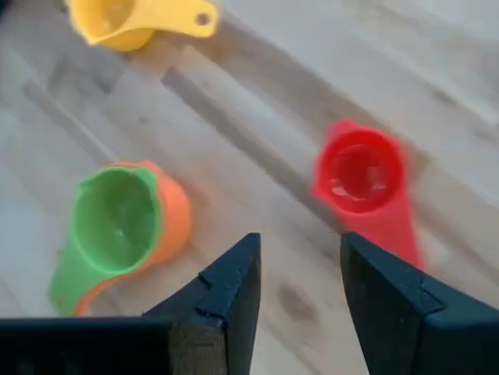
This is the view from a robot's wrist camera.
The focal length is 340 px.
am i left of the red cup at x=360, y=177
yes

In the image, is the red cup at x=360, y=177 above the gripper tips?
yes

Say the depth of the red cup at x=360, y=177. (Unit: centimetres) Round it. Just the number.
25

